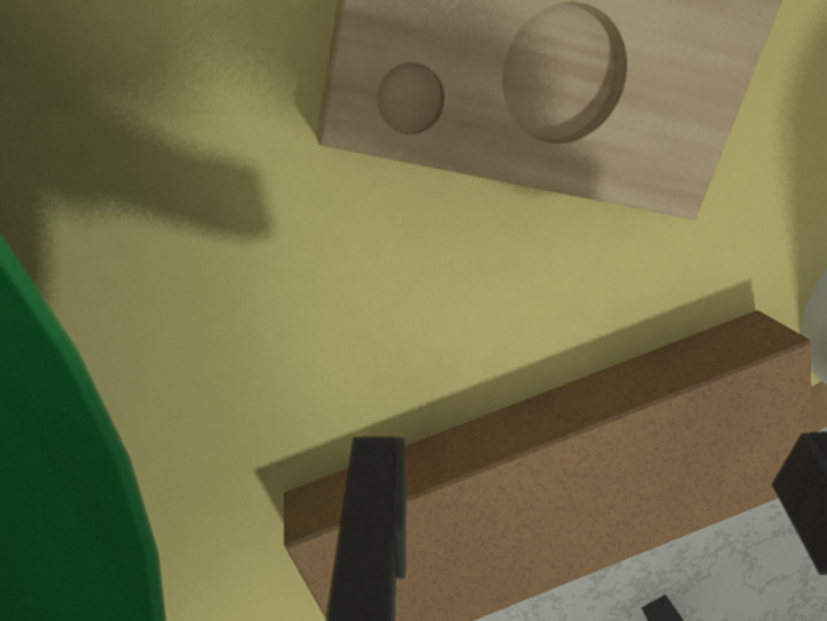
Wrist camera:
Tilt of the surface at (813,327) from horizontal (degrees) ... 90
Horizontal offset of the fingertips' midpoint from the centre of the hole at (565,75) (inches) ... 2.3
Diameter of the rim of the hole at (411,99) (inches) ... 0.6
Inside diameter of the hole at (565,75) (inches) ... 1.1
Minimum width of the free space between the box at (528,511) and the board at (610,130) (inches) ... 1.6
